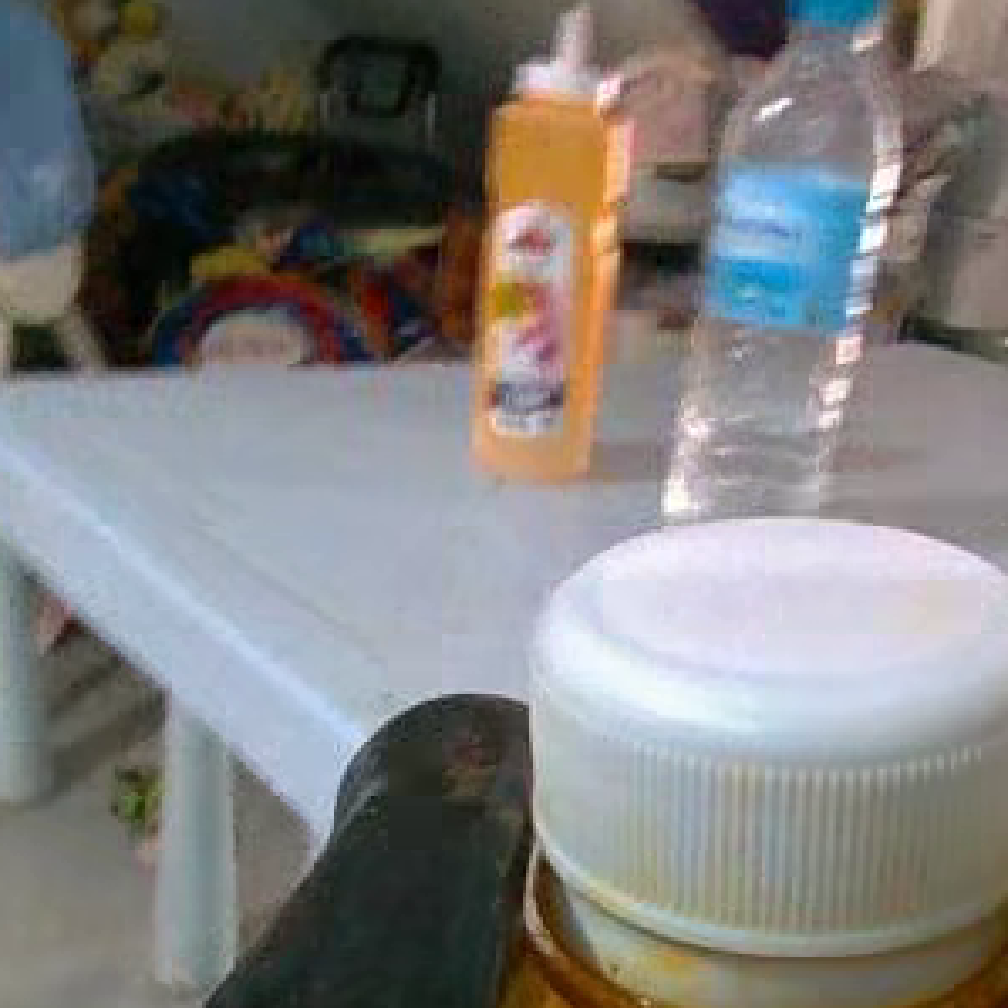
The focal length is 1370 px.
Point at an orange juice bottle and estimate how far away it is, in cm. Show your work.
Position in the image: (557, 163)
Edge pixels: (486, 240), (617, 247)
Apparent size = sqrt((617 - 486)**2 + (247 - 240)**2) = 131 px
Physical size ~ 5.5 cm
Depth = focal length * physical size / apparent size = 1370 * 5.5 / 131 = 57.5 cm
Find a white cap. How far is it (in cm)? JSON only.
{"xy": [797, 713], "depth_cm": 6.1}
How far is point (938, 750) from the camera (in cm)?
6.2
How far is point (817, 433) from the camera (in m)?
0.55
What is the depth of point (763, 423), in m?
0.54
